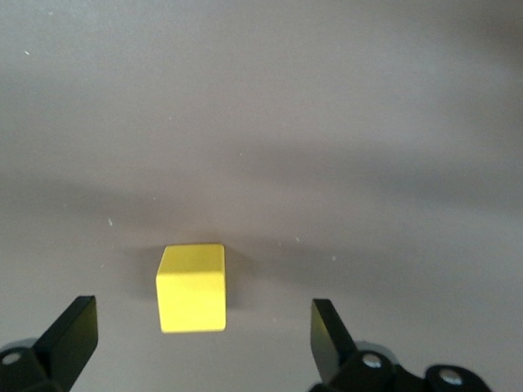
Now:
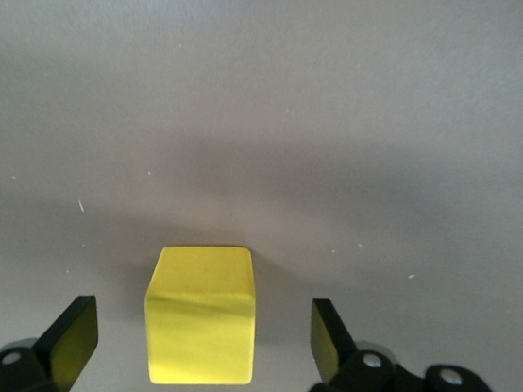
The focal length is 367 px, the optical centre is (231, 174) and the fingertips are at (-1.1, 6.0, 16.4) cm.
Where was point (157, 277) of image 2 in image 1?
[163, 265]
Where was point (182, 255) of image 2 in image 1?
[179, 251]
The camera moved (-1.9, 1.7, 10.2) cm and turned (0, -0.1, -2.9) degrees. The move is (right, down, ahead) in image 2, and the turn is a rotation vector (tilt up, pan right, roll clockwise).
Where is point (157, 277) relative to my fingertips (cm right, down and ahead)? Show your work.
In image 1: (163, 265)
Lens distortion: small, but the shift is too small to rely on once the turn is undone
Depth by eye ≈ 17.9 cm
Right of the camera = (x − centre x) × depth ÷ focal length = (157 − 231) × 17.9 ÷ 367 = -3.6 cm
Down from the camera = (y − centre y) × depth ÷ focal length = (277 − 174) × 17.9 ÷ 367 = 5.0 cm
From the fingertips = (right, down, depth) − fingertips = (-3.6, 5.0, 17.9) − (-1.1, 6.0, 16.4) = (-2.5, -1.0, 1.5) cm
Would closing now pinch that exact spot? no
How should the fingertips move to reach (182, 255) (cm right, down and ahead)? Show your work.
In image 1: (179, 251)
Lens distortion: small
Without the rotation = (179, 251) rotated by (0, 0.1, 2.9) degrees = (176, 248)
Shift in y = 248 − 255 = -7 px, too small to triangulate
Depth by eye ≈ 19.9 cm
Right of the camera = (x − centre x) × depth ÷ focal length = (182 − 231) × 19.9 ÷ 367 = -2.7 cm
Down from the camera = (y − centre y) × depth ÷ focal length = (255 − 174) × 19.9 ÷ 367 = 4.4 cm
From the fingertips = (right, down, depth) − fingertips = (-2.7, 4.4, 19.9) − (-1.1, 6.0, 16.4) = (-1.6, -1.6, 3.5) cm
Would closing now pinch that exact spot? no
